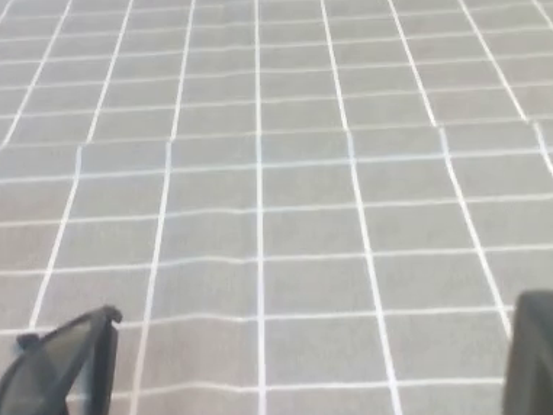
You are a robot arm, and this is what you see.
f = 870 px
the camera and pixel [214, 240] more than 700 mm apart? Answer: No
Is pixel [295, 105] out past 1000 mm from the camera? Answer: No
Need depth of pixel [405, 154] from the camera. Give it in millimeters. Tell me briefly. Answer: That's 467 mm.
